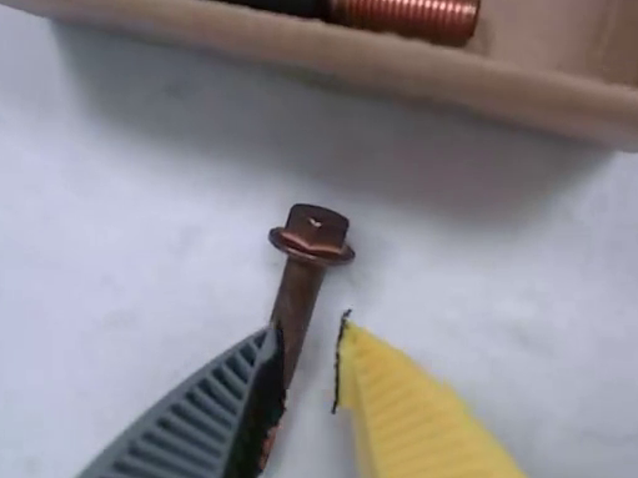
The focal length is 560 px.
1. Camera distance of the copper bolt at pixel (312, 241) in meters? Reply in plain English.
Close to 0.135 meters.
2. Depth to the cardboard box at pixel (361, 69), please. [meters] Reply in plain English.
Estimated at 0.097 meters.
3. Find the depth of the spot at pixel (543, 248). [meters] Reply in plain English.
It's roughly 0.130 meters from the lens.
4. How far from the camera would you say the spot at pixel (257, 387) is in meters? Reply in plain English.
The spot at pixel (257, 387) sits about 0.110 meters away.
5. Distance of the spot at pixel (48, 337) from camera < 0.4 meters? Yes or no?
yes
